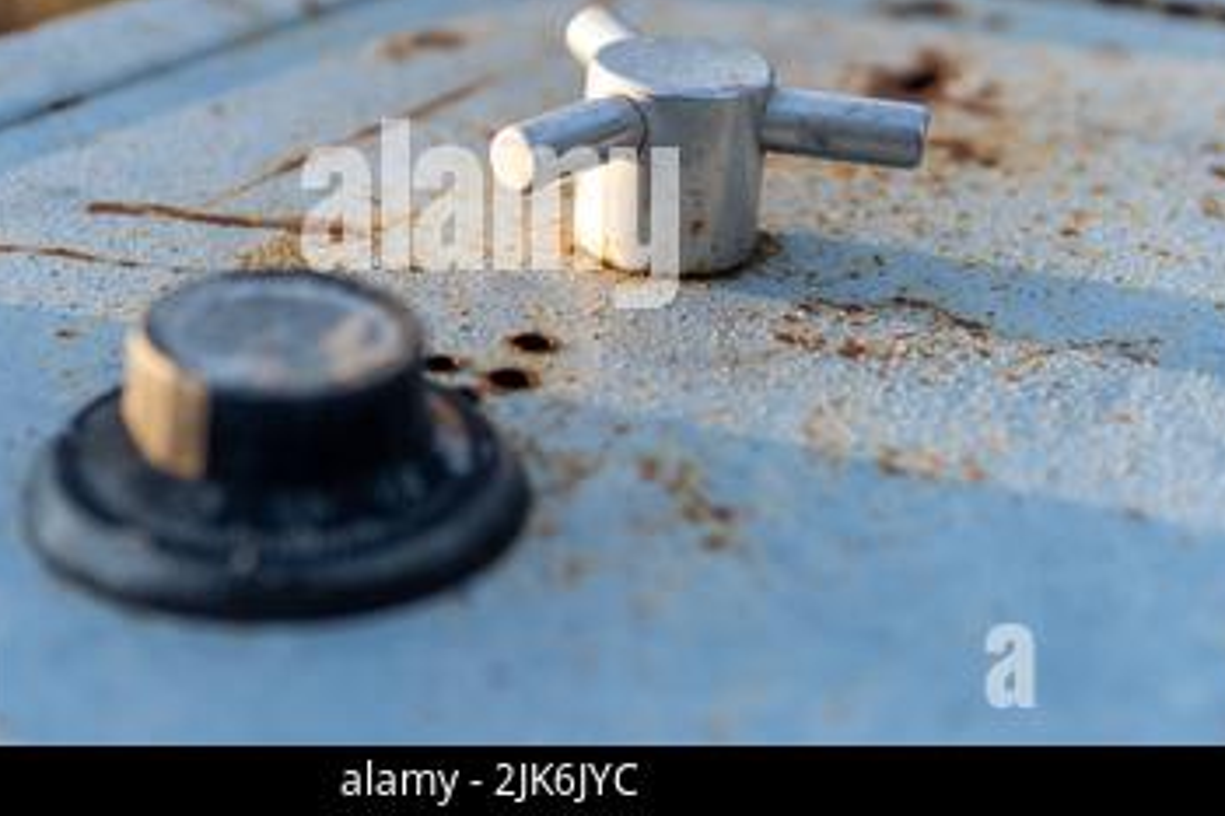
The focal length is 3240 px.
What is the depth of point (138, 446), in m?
0.527
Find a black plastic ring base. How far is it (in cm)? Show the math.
Location: (274, 523)
Edge pixels: (29, 530), (526, 516)
Size in the image = sqrt((526 - 29)**2 + (530 - 516)**2) = 497 px
True size ~ 7.9 cm
Distance from the camera = focal length * true size / size in the image = 3240 * 7.9 / 497 = 51.5 cm
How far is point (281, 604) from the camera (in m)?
0.509
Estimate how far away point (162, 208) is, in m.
0.657
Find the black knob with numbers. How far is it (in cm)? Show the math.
Location: (274, 460)
Edge pixels: (36, 471), (505, 450)
Size in the image = sqrt((505 - 36)**2 + (471 - 450)**2) = 469 px
True size ~ 7.5 cm
Distance from the camera = focal length * true size / size in the image = 3240 * 7.5 / 469 = 51.8 cm
